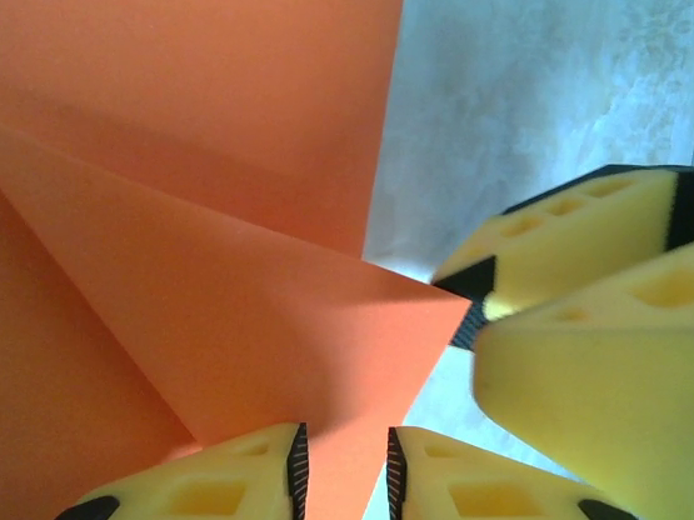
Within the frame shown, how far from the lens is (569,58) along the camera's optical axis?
204 mm

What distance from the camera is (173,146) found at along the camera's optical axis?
0.274 feet

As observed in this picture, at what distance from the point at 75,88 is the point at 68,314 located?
34mm

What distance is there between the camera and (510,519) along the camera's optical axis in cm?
6.0

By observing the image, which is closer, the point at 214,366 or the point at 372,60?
the point at 214,366

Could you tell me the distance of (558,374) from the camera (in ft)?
0.24

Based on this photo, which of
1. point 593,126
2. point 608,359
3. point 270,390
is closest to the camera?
point 608,359

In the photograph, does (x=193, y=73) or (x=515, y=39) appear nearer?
(x=193, y=73)

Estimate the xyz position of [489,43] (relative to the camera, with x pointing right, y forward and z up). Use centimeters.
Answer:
(4.5, 15.4, 6.8)

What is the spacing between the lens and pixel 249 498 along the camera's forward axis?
0.210 feet

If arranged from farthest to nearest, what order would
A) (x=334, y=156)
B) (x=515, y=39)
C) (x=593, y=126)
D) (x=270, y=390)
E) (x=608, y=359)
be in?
(x=593, y=126) → (x=515, y=39) → (x=334, y=156) → (x=270, y=390) → (x=608, y=359)

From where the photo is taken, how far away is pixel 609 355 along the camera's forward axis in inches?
2.64

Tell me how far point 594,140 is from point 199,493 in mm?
246

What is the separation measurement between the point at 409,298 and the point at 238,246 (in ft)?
0.12

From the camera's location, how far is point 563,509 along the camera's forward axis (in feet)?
0.20

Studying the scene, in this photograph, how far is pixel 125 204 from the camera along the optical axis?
69mm

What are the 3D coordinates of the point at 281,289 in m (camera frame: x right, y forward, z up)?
(-0.011, 0.085, -0.005)

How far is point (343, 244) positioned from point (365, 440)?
0.04m

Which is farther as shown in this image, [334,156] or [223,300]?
[334,156]

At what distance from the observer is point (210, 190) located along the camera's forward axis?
0.09m

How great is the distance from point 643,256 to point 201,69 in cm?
10.3

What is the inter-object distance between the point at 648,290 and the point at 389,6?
85mm

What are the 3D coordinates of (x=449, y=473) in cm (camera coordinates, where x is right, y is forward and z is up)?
(1.5, 7.0, -3.1)
